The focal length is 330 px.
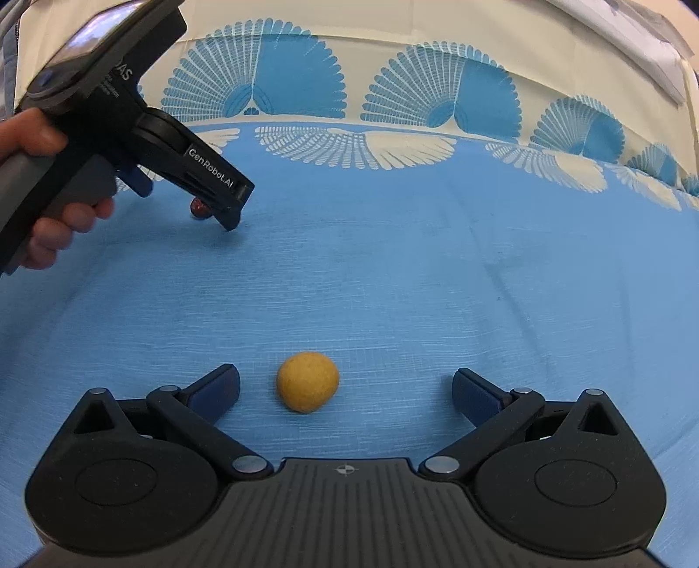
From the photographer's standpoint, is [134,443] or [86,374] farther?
[86,374]

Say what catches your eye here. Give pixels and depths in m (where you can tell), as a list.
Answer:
- blue tablecloth [415, 271]: 0.205 m
- date [200, 207]
- round yellow fruit [308, 382]: 0.126 m

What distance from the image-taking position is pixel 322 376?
5.05 inches

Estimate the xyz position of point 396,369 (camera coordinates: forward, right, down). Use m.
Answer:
(0.151, 0.023, 0.036)

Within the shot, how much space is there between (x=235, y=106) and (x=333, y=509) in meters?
0.479

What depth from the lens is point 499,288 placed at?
0.196 metres

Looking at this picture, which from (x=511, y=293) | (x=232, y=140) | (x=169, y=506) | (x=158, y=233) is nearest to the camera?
(x=169, y=506)

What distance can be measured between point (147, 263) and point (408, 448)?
0.676 ft

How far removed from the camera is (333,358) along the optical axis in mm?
155

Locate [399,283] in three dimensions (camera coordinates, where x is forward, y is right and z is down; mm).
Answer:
(197, 31, -6)

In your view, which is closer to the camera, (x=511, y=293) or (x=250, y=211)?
(x=511, y=293)

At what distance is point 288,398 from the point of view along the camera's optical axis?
128 mm

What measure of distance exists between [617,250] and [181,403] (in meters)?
0.368

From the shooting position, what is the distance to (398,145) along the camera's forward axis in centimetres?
37.5

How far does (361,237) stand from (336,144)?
20.0 cm

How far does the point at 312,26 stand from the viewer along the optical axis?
338 mm

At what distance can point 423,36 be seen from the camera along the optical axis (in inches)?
14.07

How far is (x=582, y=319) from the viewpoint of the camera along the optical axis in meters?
0.176
